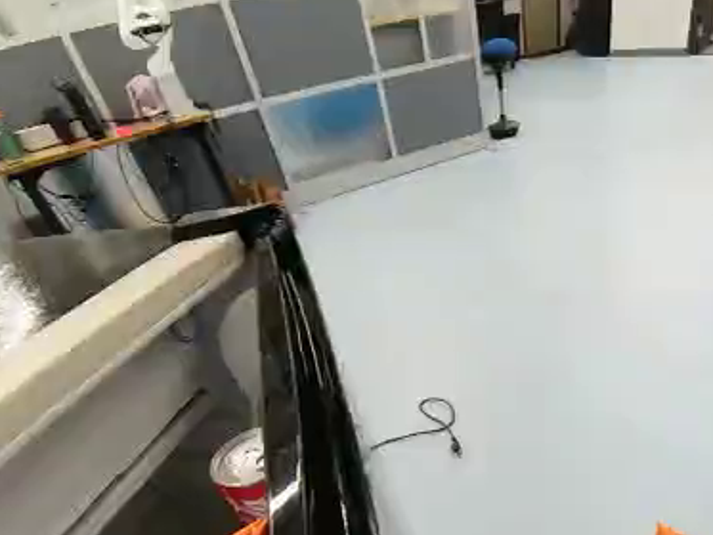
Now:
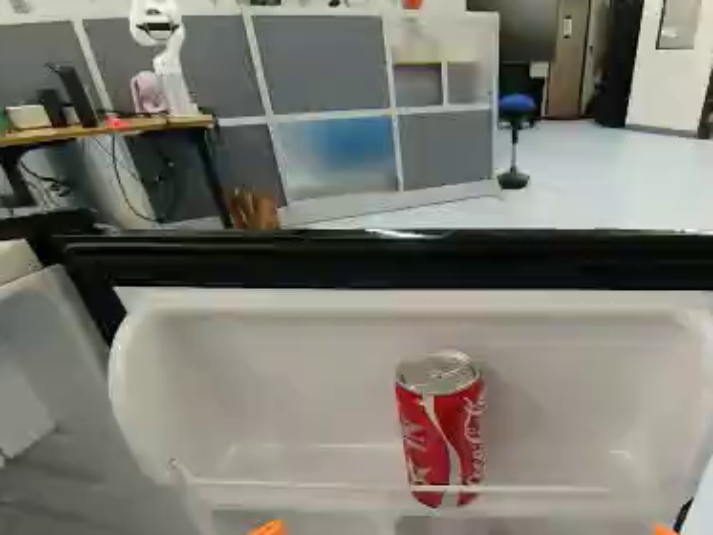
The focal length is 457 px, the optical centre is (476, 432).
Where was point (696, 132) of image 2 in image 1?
[686, 49]
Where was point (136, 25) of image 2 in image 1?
[129, 32]
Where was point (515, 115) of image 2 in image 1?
[498, 60]
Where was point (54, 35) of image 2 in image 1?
[46, 53]
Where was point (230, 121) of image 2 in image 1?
[224, 112]
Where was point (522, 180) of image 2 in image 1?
[513, 128]
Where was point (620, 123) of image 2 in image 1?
[604, 50]
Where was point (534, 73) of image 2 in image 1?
[508, 10]
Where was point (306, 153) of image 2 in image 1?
[299, 133]
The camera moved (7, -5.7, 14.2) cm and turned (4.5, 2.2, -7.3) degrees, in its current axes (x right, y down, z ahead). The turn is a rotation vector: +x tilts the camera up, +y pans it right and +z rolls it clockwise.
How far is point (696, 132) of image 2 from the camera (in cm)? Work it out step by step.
Same point in image 1: (686, 49)
Lens distortion: too large to triangulate
Estimated depth ≈ 633.1 cm
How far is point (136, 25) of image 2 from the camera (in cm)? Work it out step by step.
Same point in image 1: (129, 32)
Lens distortion: too large to triangulate
Estimated depth ≈ 184.8 cm
